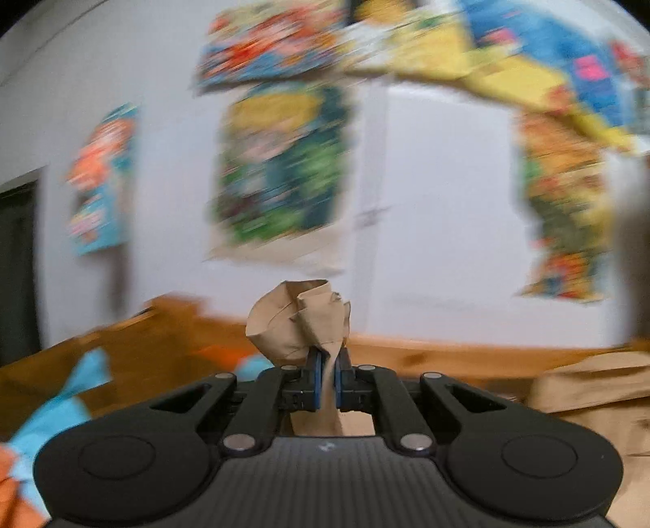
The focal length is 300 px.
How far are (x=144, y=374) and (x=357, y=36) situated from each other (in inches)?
27.55

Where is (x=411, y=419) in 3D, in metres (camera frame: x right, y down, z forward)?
(0.021, 0.035, 0.067)

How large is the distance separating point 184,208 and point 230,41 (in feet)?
1.285

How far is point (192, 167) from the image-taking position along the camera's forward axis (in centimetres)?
52.2

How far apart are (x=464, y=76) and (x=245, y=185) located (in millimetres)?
493

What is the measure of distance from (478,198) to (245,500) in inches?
22.39

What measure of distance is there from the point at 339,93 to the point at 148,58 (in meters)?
0.524

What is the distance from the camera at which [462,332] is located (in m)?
0.520

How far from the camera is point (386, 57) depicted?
46.8cm

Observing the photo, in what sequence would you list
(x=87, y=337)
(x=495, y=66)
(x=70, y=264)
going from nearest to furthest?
1. (x=87, y=337)
2. (x=495, y=66)
3. (x=70, y=264)

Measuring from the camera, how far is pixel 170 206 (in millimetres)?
537

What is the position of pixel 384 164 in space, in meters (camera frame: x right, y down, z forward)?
(0.102, -0.207, 0.508)

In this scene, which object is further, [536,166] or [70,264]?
[70,264]

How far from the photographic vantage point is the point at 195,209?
52.9 centimetres

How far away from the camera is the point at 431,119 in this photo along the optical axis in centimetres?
48.4

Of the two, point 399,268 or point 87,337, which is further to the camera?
point 399,268

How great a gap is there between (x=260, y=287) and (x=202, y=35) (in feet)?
2.013

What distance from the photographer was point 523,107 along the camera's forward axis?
44.8 centimetres

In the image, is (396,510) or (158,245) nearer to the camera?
(396,510)

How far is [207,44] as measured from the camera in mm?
482

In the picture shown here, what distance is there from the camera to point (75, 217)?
0.382 metres

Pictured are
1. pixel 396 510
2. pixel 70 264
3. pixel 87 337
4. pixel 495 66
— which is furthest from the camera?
pixel 70 264

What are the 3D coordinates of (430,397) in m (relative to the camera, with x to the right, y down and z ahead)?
(0.031, 0.035, 0.082)
